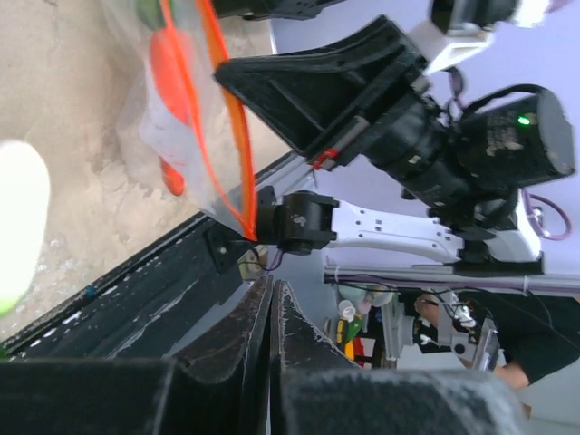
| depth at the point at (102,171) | 16 inches |
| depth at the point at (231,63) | 10 inches |
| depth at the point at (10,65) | 13 inches |
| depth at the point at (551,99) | 10 inches |
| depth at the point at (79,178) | 15 inches |
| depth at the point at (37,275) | 13 inches |
